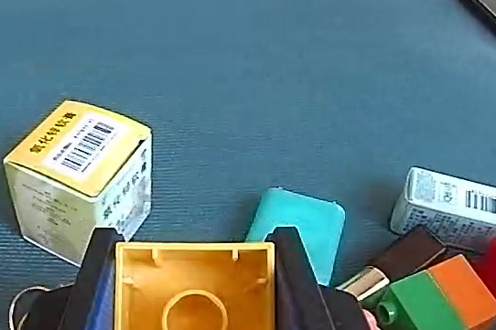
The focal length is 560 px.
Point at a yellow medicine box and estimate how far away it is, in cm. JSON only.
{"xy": [80, 177], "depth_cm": 20.4}
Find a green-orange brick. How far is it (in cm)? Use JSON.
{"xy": [441, 306], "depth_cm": 18.4}
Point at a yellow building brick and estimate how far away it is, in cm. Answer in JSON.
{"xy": [196, 318], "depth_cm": 10.0}
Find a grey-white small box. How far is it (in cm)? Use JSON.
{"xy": [458, 202], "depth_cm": 23.3}
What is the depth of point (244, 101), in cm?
33.2
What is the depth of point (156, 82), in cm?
34.5
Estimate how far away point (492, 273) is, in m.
0.21
